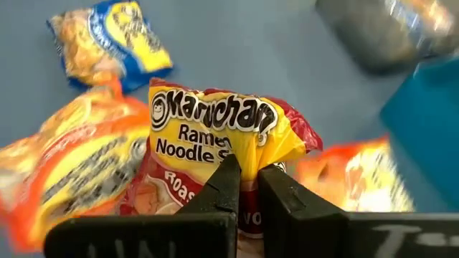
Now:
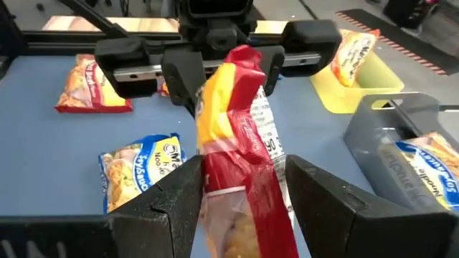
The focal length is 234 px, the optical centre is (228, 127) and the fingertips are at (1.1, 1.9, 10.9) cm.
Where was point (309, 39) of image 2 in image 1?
out of view
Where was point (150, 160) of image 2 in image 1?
[107, 19]
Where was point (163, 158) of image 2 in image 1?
[123, 18]
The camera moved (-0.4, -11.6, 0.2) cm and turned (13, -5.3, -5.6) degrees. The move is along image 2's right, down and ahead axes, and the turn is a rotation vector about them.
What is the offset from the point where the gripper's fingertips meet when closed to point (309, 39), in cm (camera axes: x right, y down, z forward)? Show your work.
In image 1: out of view, so can't triangulate
Estimated depth: about 17.0 cm
Right of the camera = (x - centre x) * depth / focal length = (309 - 228) * 17.0 / 234 = 5.9 cm
Down from the camera = (y - centre y) * depth / focal length = (39 - 127) * 17.0 / 234 = -6.4 cm
Offset = (right, down, depth) - fingertips = (5.9, -6.4, 17.0) - (1.1, 1.9, 10.9) = (4.8, -8.3, 6.1) cm
Is that point where the fingertips would close? no
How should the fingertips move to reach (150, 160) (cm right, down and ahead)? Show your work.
In image 1: (107, 19)
Lens distortion: small
With the camera's turn undone = (107, 19) rotated by (-13, 5.3, 5.6) degrees = (148, 72)
Disparity in y = 72 - 160 = -88 px
Pixels from centre = 72 - 127 = -55 px
Depth = (focal length * move down - pixels from centre * move ahead) / disparity = (234 * (-11.6) - (-55) * 0.2) / (-88) = (-2714.4 - (-11)) / (-88) = -2703.4 / (-88) = 30.7 cm
Right of the camera = (x - centre x) * depth / focal length = (150 - 228) * 30.7 / 234 = -10.2 cm
Down from the camera = (y - centre y) * depth / focal length = (160 - 127) * 30.7 / 234 = 4.3 cm
Offset = (right, down, depth) - fingertips = (-10.2, 4.3, 30.7) - (1.1, 1.9, 10.9) = (-11.3, 2.4, 19.8) cm
Is that point where the fingertips would close? no
